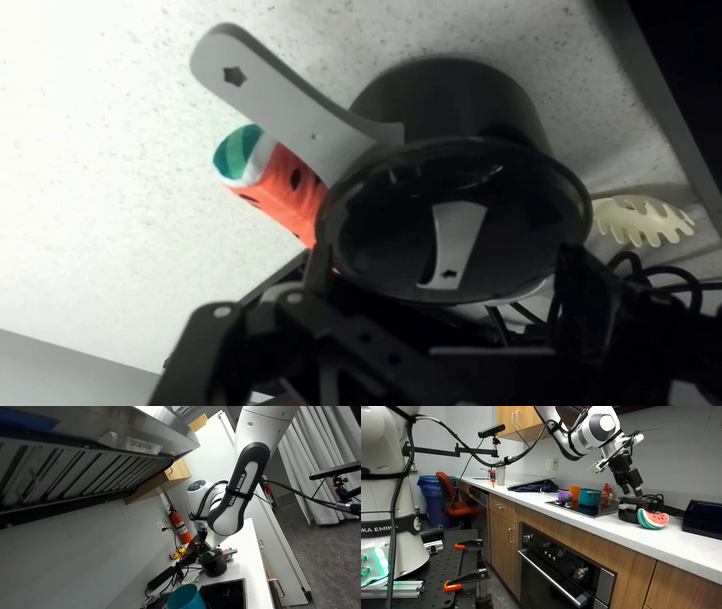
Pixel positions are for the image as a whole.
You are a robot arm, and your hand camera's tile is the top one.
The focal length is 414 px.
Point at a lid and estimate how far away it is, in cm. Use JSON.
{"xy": [406, 225], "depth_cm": 16.2}
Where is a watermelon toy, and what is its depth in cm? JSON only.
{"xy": [271, 191], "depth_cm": 19.6}
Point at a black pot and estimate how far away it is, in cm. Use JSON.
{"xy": [451, 102], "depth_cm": 17.8}
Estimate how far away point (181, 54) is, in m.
0.211
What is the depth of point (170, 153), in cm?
26.7
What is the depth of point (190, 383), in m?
0.084
